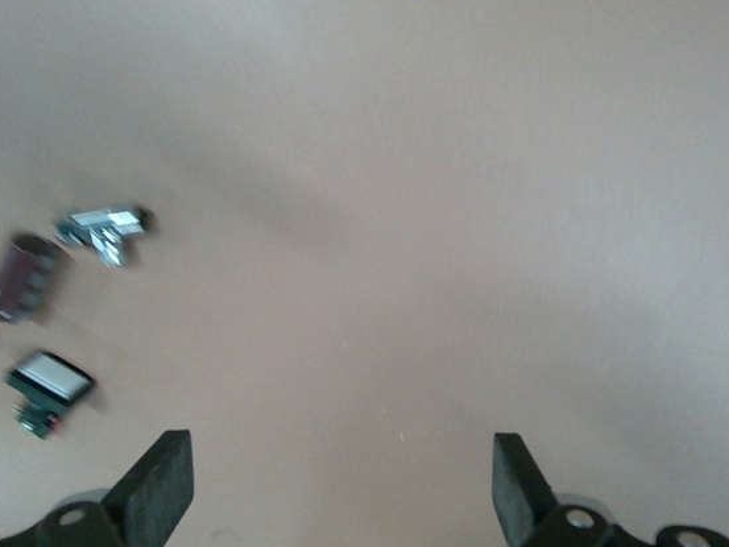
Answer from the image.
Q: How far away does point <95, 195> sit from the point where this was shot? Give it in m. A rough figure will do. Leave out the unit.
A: 0.37
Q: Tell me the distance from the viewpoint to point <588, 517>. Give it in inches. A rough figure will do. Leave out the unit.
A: 4
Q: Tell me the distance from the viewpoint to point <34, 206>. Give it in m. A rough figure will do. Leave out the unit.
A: 0.37
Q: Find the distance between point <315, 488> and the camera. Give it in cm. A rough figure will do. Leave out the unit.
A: 41
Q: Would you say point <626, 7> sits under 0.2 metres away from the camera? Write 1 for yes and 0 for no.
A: 0
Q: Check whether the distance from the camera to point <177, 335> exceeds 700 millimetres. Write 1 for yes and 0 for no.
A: 0
